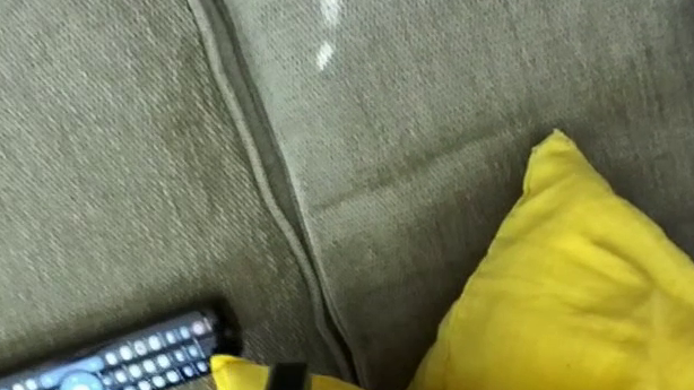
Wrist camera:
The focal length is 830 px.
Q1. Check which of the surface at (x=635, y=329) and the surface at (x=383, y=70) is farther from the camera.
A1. the surface at (x=383, y=70)

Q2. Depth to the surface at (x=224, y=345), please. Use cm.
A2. 54.4 cm

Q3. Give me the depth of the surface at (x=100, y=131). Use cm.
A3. 50.8 cm

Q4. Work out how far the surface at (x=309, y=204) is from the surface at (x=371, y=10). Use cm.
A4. 12.4 cm

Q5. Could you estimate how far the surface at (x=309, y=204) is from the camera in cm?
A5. 53.2 cm

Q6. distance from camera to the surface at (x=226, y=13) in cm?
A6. 51.3 cm

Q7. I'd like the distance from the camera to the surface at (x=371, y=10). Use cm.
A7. 49.5 cm

